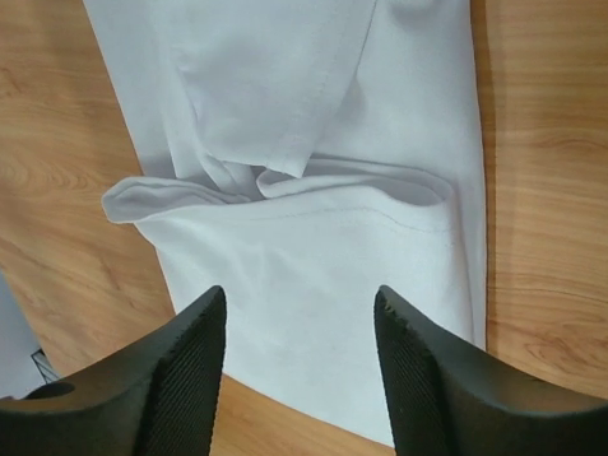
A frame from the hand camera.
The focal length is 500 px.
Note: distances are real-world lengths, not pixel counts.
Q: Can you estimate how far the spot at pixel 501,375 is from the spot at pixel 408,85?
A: Estimated: 12.1 centimetres.
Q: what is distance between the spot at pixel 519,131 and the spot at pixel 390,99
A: About 4.6 centimetres apart.
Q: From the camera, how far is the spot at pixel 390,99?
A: Looks like 18.1 centimetres.
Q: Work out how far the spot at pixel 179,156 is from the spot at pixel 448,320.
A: 16.1 centimetres
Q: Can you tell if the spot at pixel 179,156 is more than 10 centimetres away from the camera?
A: yes
